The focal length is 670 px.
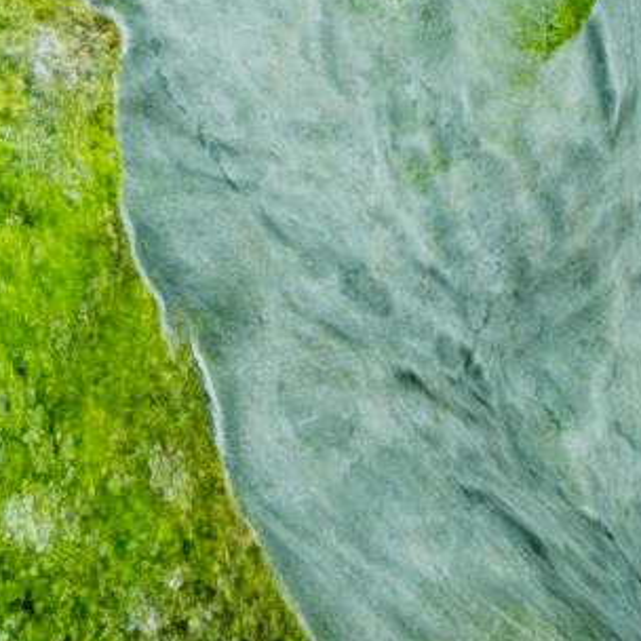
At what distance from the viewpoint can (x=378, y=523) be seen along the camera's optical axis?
1053 millimetres

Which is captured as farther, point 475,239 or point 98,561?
point 475,239

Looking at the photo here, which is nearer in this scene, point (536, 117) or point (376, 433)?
point (376, 433)

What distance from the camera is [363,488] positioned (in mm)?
1085

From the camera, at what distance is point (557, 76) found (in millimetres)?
1590

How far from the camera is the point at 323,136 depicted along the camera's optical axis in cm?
150

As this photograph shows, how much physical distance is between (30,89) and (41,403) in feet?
1.84

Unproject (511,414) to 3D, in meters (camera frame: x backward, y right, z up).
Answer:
(-1.66, 0.49, -0.24)

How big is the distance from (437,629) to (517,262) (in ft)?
3.29

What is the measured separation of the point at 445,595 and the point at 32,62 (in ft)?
3.87

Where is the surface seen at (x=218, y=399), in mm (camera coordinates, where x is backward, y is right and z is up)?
(-1049, -144, -123)

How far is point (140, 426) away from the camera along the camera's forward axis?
1.11m

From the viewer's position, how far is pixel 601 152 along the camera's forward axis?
167cm

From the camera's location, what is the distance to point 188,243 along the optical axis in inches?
47.5

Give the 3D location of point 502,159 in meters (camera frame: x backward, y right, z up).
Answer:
(-1.60, 0.44, 0.38)

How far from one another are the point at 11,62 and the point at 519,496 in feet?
4.12

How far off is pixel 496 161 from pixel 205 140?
672 mm

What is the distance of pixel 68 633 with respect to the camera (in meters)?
1.07

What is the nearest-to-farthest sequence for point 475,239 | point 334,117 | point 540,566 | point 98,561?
1. point 98,561
2. point 540,566
3. point 334,117
4. point 475,239

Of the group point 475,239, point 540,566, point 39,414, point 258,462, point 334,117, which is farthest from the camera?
point 475,239

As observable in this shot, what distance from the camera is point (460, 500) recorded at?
118cm

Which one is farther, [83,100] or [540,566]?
[83,100]

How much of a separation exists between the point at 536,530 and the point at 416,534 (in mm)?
327
